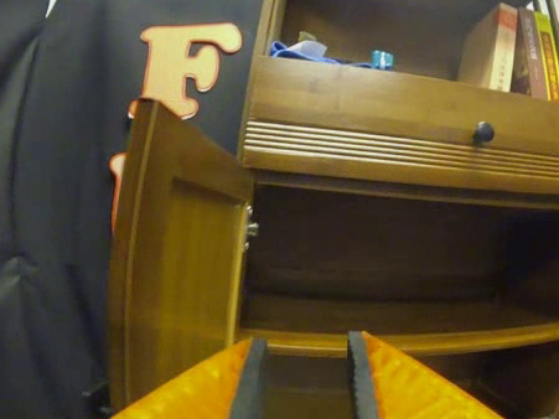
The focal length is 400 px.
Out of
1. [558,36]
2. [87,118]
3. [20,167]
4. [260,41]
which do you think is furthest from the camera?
[87,118]

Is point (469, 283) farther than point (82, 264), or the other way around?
point (82, 264)

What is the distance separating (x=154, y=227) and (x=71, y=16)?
1.125 metres

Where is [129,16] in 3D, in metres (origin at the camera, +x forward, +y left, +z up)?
(0.967, 0.452, 0.616)

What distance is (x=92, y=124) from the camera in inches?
37.31

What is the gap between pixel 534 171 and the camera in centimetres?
43.2

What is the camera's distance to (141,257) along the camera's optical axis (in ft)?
0.574

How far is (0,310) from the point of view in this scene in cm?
74.3

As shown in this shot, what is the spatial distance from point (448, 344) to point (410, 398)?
1.421 ft

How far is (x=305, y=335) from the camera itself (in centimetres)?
50.8

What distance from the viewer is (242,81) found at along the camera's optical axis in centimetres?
94.9

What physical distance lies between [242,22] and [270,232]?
658 millimetres

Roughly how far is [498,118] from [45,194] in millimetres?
989

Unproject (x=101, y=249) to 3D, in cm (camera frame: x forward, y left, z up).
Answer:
(94.5, 45.7, -12.9)

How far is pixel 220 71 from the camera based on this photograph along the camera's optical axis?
0.950m

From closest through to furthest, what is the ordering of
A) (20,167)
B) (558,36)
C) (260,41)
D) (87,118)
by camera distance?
1. (260,41)
2. (558,36)
3. (20,167)
4. (87,118)

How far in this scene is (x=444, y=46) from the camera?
32.52 inches

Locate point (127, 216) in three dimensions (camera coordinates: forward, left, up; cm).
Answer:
(16.5, 6.7, -0.5)

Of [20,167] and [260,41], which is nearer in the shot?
[260,41]

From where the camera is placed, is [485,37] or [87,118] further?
[87,118]

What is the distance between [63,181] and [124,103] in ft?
0.927

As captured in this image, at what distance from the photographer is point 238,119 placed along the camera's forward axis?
36.94 inches

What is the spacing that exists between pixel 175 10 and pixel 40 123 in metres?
0.523
